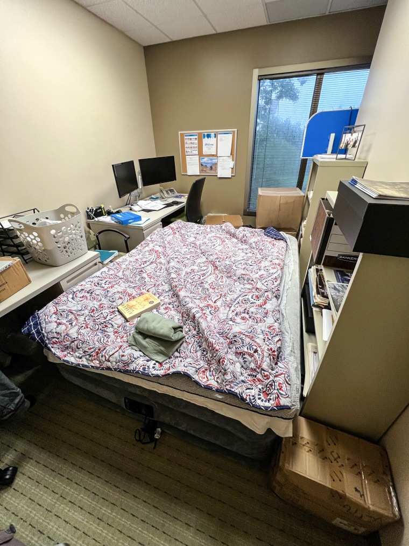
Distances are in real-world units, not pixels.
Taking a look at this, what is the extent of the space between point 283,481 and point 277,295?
2.95 feet

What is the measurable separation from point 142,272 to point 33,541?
1392 millimetres

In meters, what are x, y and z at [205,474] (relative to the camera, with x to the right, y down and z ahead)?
(0.01, 1.02, 1.16)

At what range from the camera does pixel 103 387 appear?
1.30m

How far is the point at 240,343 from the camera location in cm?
109

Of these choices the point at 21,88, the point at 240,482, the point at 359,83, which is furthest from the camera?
the point at 359,83

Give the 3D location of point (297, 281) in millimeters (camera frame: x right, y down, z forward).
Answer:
(679, 65, 1668)

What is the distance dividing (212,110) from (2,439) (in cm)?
380

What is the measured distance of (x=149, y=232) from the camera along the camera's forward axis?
98.9 inches

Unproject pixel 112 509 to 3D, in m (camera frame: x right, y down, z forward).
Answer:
(-0.42, 1.09, 1.06)

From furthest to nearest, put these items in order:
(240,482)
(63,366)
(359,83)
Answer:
(359,83), (63,366), (240,482)

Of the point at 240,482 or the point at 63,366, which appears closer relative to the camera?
the point at 240,482

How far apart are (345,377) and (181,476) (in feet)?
3.10

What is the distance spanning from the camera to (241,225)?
317cm

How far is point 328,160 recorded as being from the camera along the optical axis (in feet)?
5.99

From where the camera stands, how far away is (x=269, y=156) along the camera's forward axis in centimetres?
317

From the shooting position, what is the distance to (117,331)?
1240 mm

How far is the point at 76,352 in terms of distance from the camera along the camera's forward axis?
116cm

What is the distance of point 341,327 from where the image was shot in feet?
2.68

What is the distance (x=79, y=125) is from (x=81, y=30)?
0.82m

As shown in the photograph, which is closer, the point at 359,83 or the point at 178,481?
the point at 178,481

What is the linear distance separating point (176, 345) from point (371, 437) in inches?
37.7

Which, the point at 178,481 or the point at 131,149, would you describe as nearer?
the point at 178,481
